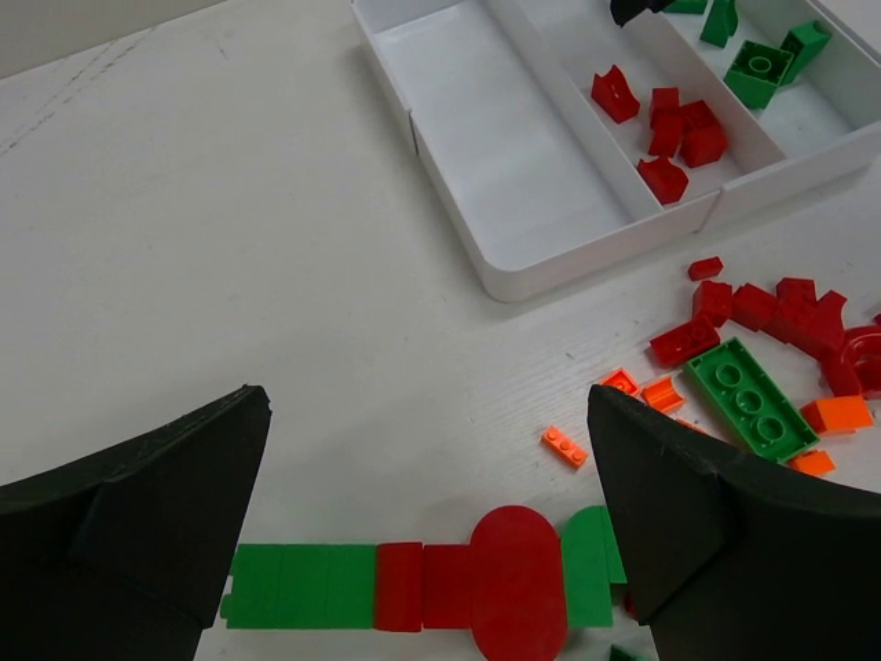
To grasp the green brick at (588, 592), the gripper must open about 17 millimetres.
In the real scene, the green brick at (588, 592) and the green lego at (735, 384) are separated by 133 millimetres, point to point.
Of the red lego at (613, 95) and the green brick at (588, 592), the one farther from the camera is the red lego.
